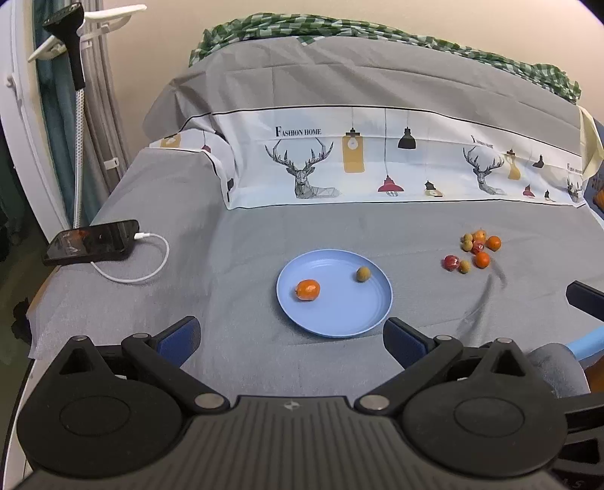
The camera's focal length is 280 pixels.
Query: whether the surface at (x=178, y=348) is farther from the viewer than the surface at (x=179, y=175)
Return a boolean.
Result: False
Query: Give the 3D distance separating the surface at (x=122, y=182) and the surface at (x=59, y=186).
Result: About 53.9 cm, straight-line.
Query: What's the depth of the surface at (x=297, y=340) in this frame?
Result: I'd estimate 41.9 cm.
